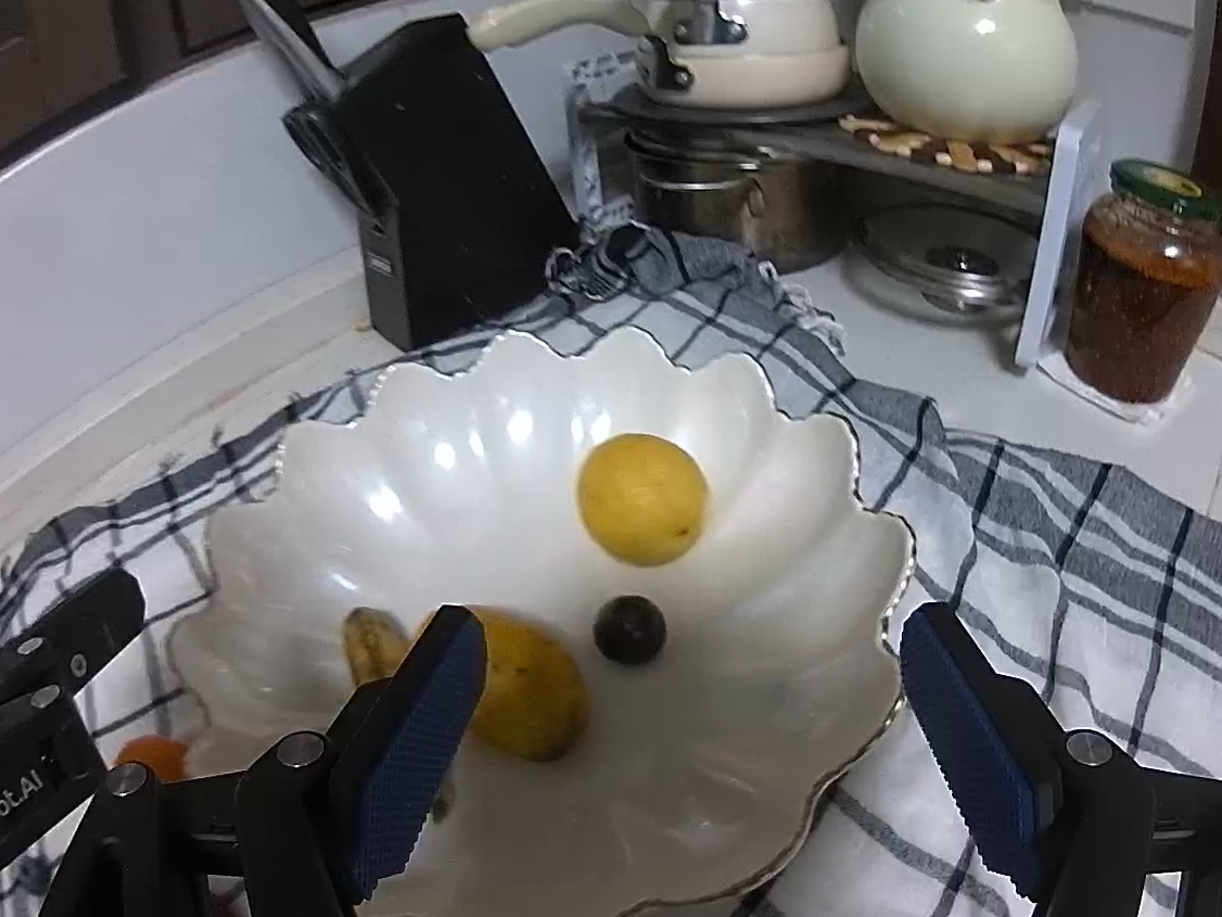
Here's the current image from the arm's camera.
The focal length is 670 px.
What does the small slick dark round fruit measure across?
It measures about 0.029 metres.

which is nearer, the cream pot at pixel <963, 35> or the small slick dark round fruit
That's the small slick dark round fruit.

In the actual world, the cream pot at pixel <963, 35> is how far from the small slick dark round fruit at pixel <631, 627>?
Roughly 0.384 metres in a straight line.

